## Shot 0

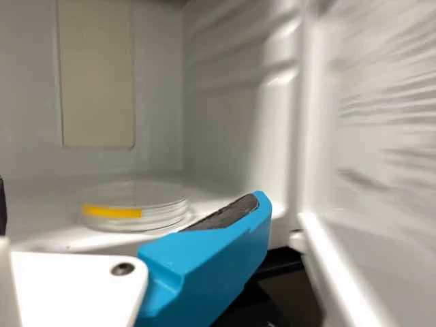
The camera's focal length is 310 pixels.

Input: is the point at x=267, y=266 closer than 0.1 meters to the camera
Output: nope
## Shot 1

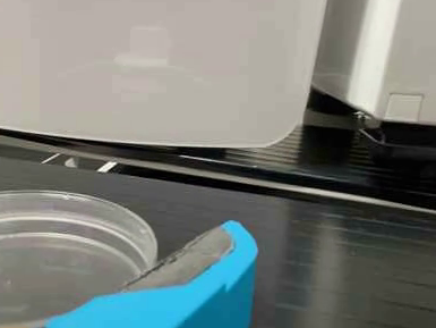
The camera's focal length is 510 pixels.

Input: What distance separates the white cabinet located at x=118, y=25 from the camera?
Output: 0.329 meters
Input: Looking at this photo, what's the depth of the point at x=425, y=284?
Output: 0.225 meters
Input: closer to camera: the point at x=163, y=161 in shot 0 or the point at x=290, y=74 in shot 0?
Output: the point at x=290, y=74 in shot 0
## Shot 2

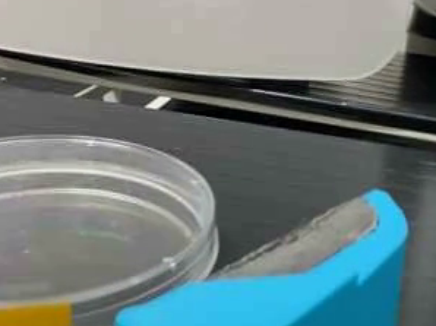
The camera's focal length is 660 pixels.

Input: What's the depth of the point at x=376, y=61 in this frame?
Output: 0.348 meters
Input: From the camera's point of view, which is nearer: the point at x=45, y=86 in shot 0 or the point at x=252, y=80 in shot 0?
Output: the point at x=252, y=80 in shot 0
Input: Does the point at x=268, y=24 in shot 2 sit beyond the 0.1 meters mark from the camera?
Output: yep
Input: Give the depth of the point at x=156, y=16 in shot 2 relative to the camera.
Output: 0.359 meters
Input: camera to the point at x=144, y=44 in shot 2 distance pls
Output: 0.366 meters
